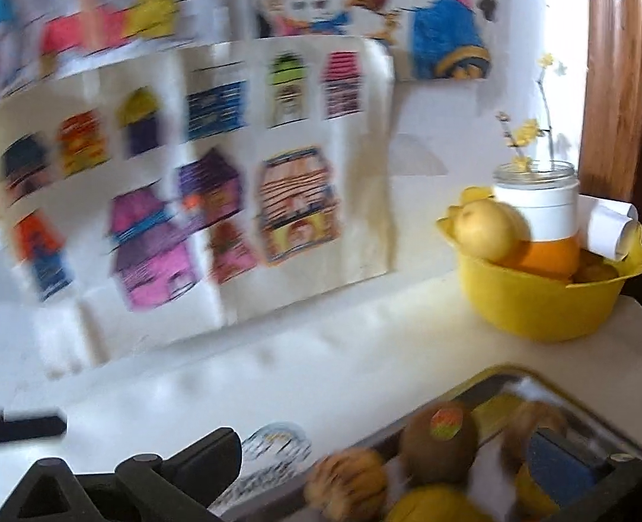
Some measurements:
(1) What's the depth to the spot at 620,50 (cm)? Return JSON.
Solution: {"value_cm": 34.1}
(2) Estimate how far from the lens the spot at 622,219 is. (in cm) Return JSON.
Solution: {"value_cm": 35.1}
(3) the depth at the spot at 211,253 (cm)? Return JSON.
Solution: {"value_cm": 39.6}
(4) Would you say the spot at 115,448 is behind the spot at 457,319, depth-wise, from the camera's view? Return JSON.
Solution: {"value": false}
